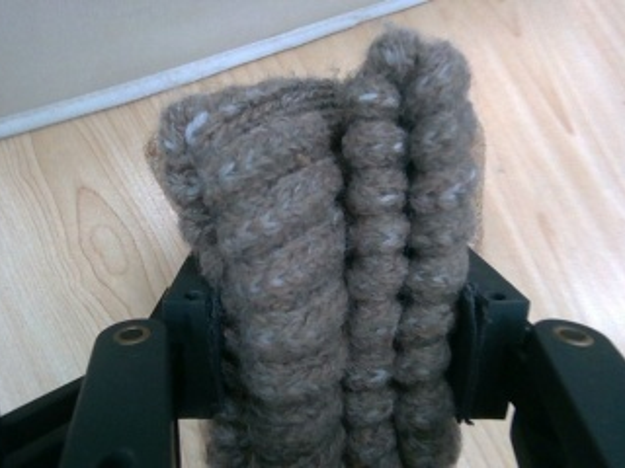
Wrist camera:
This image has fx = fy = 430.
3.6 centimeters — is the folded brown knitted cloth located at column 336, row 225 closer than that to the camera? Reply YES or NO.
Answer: NO.
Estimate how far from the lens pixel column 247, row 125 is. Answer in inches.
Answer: ~2.7 inches.
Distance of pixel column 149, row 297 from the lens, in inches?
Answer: ~7.6 inches.
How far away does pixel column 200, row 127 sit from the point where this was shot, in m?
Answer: ~0.069 meters.
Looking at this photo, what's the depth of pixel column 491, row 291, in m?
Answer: ~0.078 meters.
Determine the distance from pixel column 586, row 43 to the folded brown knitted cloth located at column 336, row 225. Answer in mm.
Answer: ~313 millimeters.
